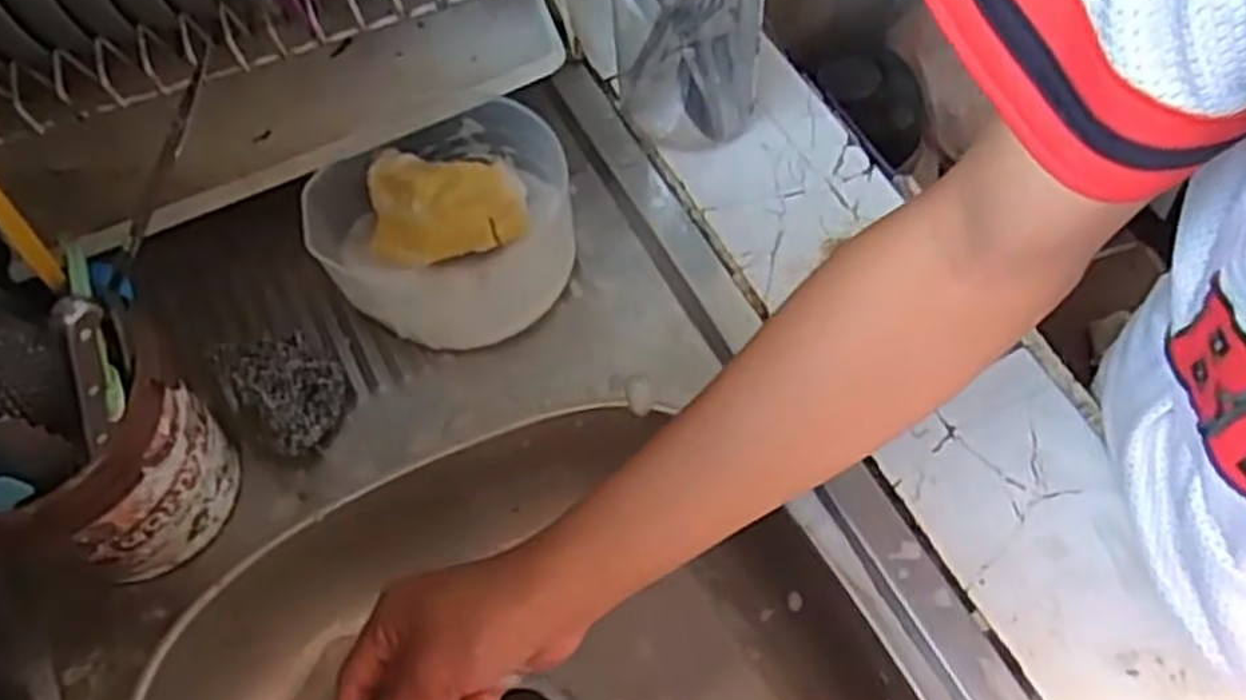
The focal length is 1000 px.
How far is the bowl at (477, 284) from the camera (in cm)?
60.3
